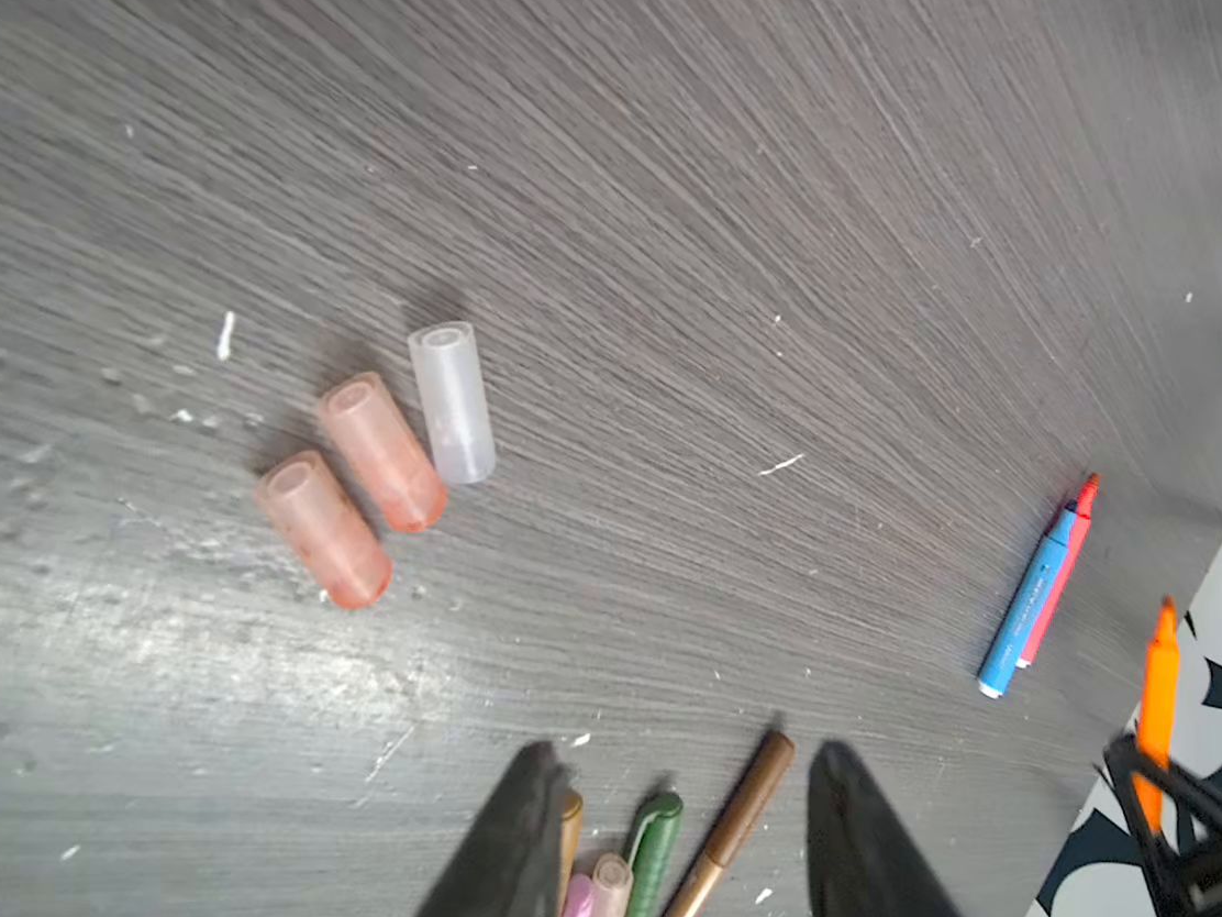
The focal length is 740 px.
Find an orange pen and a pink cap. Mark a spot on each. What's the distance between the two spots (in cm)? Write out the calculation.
Orange pen: pixel (1147, 795), depth ~ 40.3 cm
Pink cap: pixel (304, 501), depth ~ 16.3 cm
Difference in the image plane ~ 39.0 cm
Depth difference = 40.3 - 16.3 = 24.0 cm
Total distance = sqrt(difference in the image plane**2 + depth difference**2) = sqrt(39.0**2 + 24.0**2) = 45.8 cm
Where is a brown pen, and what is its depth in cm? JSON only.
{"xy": [774, 759], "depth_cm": 32.5}
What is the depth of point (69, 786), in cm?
16.5
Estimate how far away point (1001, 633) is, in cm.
45.3
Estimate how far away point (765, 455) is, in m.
0.273
